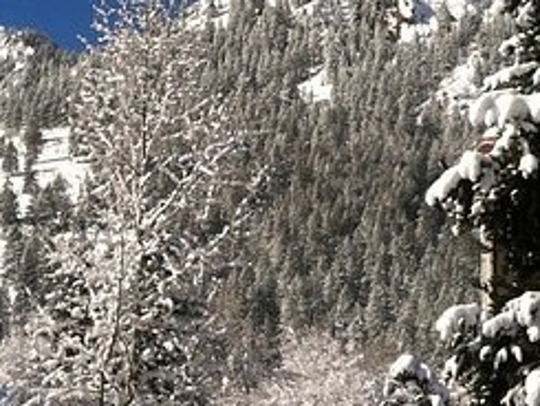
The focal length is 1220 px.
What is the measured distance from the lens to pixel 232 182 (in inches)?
626

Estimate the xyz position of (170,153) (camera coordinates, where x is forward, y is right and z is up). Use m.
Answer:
(16.01, -1.30, 0.66)

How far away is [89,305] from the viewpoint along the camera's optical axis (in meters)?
15.7

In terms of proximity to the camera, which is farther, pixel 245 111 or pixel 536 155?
pixel 245 111

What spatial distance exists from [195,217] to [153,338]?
5.44 feet

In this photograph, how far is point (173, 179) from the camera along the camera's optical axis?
15.7 meters

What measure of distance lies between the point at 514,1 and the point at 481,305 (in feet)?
13.0

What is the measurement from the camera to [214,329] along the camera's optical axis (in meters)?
16.2

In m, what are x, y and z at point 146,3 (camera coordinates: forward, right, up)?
(16.66, -1.70, 2.74)

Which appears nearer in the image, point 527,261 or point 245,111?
point 527,261

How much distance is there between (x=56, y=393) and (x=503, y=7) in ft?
25.0

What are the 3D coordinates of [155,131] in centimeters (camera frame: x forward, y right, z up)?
(1581, -148, 93)

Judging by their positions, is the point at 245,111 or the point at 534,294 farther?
the point at 245,111

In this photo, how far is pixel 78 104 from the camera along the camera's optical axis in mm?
16287

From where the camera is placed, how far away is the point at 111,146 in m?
15.8

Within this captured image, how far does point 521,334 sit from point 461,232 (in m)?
1.77

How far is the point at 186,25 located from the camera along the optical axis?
16.6 meters

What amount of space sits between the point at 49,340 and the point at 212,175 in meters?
4.42

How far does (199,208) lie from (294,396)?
41346mm

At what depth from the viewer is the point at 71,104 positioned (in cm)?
1648

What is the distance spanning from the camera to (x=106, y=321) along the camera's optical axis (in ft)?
49.5
